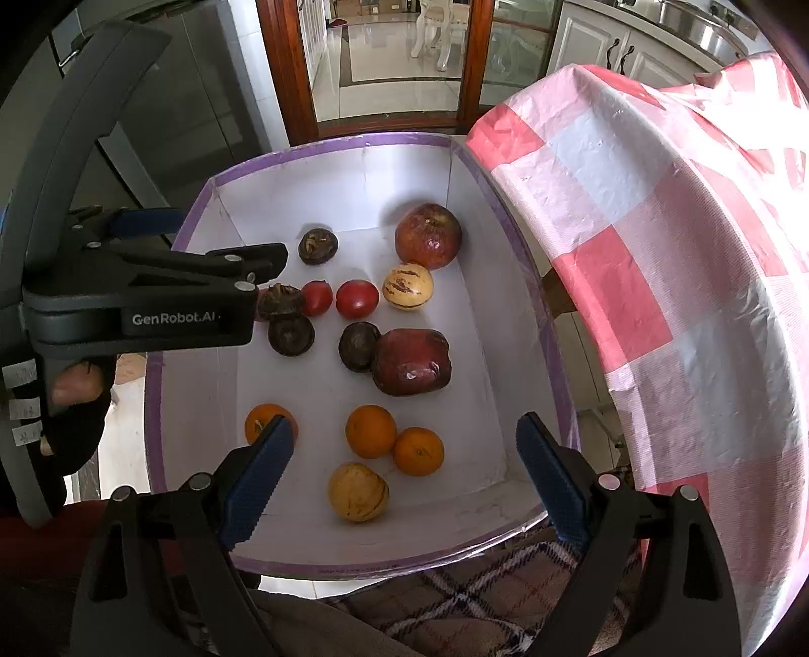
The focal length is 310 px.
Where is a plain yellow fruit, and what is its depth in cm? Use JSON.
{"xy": [358, 491], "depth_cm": 19.3}
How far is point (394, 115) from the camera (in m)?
1.23
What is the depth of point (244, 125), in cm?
91.5
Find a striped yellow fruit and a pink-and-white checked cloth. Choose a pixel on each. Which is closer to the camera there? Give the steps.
Striped yellow fruit: pixel (407, 287), depth: about 26.2 cm
Pink-and-white checked cloth: pixel (658, 243), depth: about 9.1 cm
Depths: 9.1 < 26.2
Answer: pink-and-white checked cloth
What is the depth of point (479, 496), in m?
0.22
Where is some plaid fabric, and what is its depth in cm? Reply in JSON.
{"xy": [481, 592], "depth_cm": 15.4}
